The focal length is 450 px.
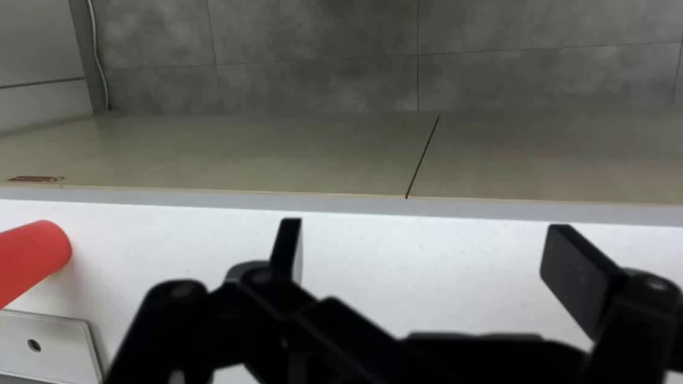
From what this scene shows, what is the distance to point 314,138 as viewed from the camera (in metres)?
0.843

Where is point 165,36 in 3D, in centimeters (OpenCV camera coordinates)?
(-55.2, -48.9, 140.2)

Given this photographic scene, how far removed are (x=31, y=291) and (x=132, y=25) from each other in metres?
1.110

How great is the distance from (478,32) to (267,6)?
590mm

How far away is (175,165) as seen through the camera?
695mm

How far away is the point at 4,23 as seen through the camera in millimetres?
1157

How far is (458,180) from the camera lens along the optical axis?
542 millimetres

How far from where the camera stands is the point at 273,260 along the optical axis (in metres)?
0.128

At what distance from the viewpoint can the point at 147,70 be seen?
4.793 ft

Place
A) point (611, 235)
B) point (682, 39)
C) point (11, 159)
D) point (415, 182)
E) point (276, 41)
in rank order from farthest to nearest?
point (276, 41) > point (682, 39) > point (11, 159) > point (415, 182) > point (611, 235)

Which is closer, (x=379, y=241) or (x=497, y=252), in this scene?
(x=497, y=252)

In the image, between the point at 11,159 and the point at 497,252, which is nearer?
the point at 497,252

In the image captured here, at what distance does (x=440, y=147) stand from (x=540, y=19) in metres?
0.613

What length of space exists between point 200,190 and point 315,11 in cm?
85.0

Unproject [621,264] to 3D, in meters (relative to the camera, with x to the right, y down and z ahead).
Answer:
(0.228, 0.059, 0.366)

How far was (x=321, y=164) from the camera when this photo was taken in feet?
2.140

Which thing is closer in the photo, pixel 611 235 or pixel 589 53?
pixel 611 235

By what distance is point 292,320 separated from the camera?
0.303 ft

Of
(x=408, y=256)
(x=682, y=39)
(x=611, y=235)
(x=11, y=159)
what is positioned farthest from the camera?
(x=682, y=39)

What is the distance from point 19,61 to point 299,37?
0.757 metres

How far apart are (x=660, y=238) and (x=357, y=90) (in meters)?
1.004

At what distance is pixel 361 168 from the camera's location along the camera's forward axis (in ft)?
2.025

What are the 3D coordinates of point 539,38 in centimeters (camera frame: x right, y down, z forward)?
(49.2, -38.2, 110.8)
